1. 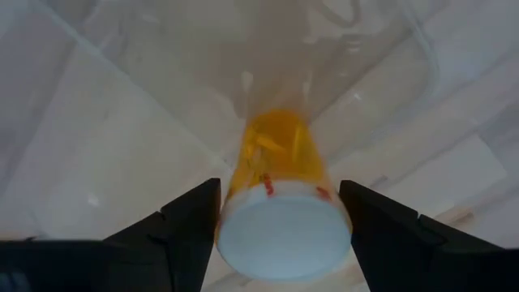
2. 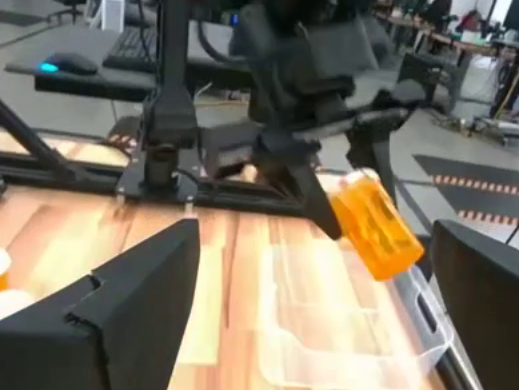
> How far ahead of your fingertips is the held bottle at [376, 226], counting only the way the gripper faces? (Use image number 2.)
0.159 m from the fingertips.
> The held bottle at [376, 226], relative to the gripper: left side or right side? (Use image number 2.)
Looks like right.
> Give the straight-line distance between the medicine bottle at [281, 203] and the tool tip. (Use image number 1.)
Distance is 0.033 m.
